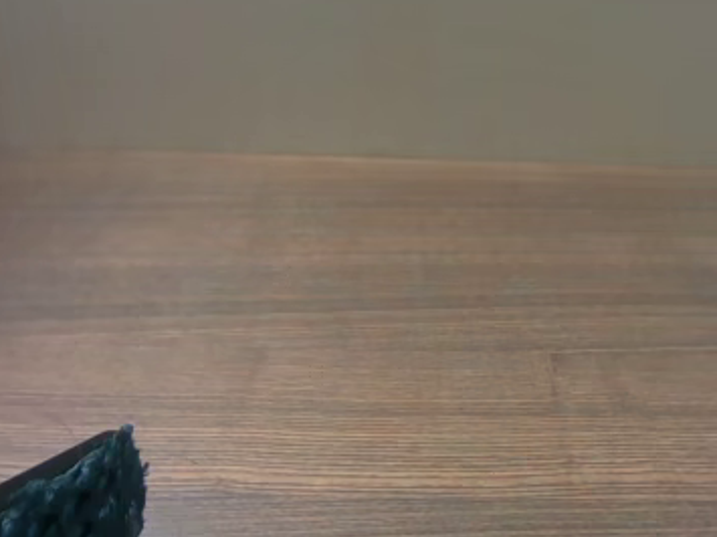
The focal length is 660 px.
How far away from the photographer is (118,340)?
41.0 centimetres

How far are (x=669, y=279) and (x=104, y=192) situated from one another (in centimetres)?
45.7

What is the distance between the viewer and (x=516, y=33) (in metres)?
0.552

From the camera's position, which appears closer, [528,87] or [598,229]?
[598,229]

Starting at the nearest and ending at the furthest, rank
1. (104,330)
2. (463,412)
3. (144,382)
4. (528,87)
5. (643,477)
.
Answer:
(643,477)
(463,412)
(144,382)
(104,330)
(528,87)

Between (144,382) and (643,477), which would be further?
(144,382)

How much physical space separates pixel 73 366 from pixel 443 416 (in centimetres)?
20.6

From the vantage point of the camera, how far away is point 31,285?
464 mm

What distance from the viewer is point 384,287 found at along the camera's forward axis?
1.451 ft

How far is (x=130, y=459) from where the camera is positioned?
0.329ft

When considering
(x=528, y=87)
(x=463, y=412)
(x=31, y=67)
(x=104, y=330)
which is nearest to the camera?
(x=463, y=412)

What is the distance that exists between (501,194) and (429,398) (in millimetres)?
260

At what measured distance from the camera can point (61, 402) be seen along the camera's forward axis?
0.365m

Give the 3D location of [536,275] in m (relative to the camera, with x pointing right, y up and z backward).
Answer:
(0.125, -0.005, -0.449)

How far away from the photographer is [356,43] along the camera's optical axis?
575 mm

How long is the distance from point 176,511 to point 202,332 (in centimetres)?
12.8

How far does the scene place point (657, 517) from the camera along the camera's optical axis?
0.278 metres

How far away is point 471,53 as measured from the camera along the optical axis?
56.7 centimetres

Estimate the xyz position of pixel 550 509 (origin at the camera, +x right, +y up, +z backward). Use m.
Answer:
(0.086, -0.108, -0.287)

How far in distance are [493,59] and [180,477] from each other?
42.5 centimetres

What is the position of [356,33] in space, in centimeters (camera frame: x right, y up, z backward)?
(0.0, 20.6, -57.0)
